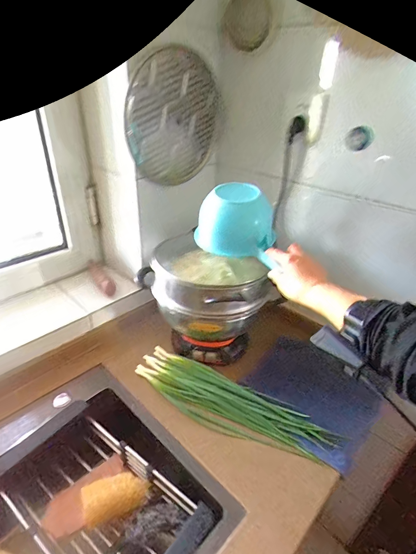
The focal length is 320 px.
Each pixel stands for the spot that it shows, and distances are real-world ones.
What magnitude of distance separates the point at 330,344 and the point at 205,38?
743 mm

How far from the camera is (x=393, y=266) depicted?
0.924m

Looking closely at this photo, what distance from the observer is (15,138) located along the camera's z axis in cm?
86.7

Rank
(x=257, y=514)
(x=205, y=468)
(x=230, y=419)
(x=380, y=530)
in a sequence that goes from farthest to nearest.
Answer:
(x=380, y=530) > (x=230, y=419) > (x=205, y=468) > (x=257, y=514)

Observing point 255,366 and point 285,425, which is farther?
point 255,366

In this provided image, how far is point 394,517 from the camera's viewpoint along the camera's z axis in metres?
0.786

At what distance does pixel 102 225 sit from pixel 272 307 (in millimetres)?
514

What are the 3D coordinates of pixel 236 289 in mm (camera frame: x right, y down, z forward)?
(57, 25, 636)

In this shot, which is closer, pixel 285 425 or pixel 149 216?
pixel 285 425

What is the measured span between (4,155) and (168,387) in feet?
2.525

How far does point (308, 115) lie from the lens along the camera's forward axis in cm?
66.6

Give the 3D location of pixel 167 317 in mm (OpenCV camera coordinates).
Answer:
(-90, 91, 713)

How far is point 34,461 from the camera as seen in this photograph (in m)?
0.624

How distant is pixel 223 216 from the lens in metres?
0.592

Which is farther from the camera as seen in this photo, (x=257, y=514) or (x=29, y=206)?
(x=29, y=206)

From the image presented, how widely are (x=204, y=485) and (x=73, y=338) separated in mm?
468

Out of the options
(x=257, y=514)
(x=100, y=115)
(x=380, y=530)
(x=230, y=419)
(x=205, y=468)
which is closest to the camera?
(x=257, y=514)

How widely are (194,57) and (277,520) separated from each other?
87.6 cm

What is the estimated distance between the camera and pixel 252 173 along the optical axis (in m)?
0.820

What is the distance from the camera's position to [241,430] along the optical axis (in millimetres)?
628

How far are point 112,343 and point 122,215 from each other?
0.329 meters

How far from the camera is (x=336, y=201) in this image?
0.847m

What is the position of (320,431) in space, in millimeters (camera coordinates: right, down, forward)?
(218, 299, 620)
